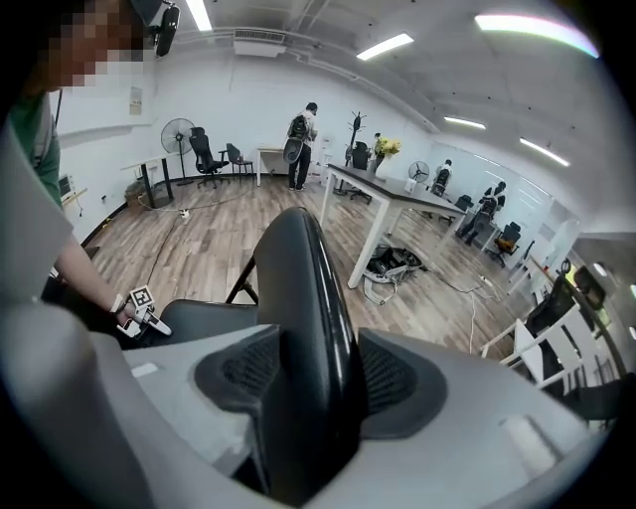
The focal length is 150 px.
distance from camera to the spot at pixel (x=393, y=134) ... 3.72 meters
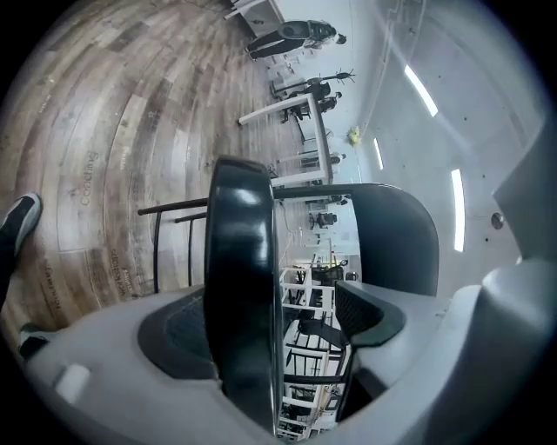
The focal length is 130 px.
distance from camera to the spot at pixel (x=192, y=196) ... 0.69 meters
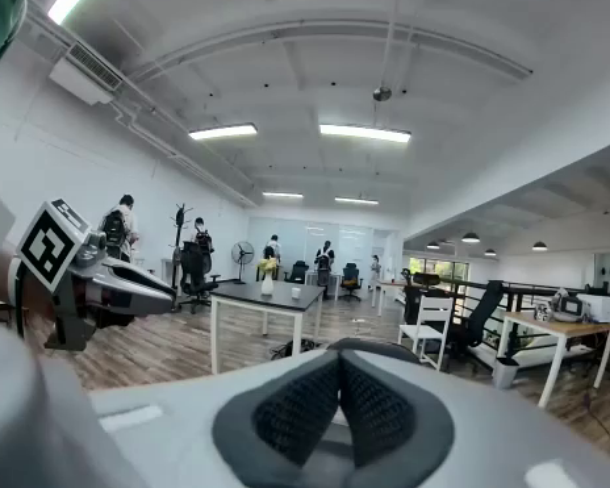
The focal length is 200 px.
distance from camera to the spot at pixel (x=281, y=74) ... 2.53 meters
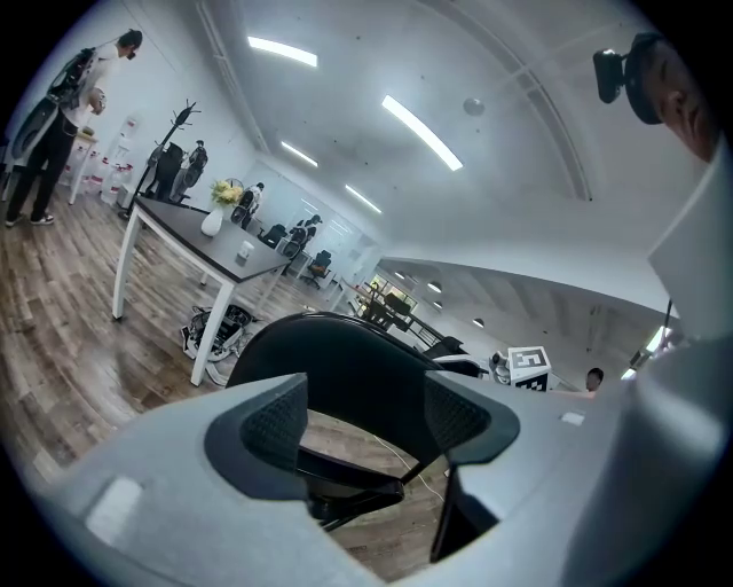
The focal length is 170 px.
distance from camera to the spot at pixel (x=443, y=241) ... 3.50 meters
